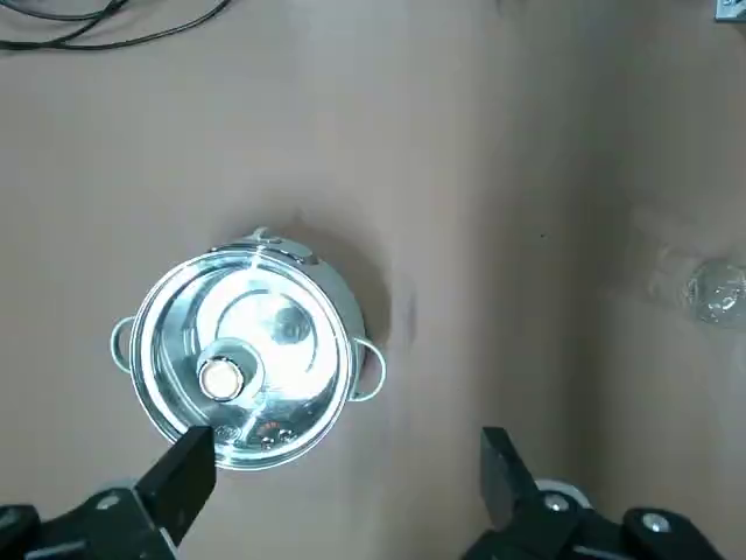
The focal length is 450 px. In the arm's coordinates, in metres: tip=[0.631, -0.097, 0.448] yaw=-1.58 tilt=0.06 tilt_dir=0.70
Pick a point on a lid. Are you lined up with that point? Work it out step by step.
Lid: pixel (241, 347)
Spot straight below the gripper: (388, 296)
Gap right in the image: about -0.145 m
Gap up in the image: about -0.034 m
Image right, in the arm's axes = (cos(yaw), sin(yaw)) = (cos(-1.58), sin(-1.58)) = (-0.009, -1.000)
Image up, in the arm's axes = (-sin(yaw), cos(yaw)) = (1.000, -0.009)
Move = gap right * image right + gap up * image up = -0.145 * (-0.009, -1.000) + (-0.034) * (1.000, -0.009) = (-0.033, 0.145) m
New position = tip + move = (0.631, -0.097) + (-0.033, 0.145) = (0.598, 0.048) m
Length of the move = sqrt((-0.033)^2 + 0.145^2) = 0.149 m
Lined up (within 0.02 m)? 0.149 >= 0.02, so no
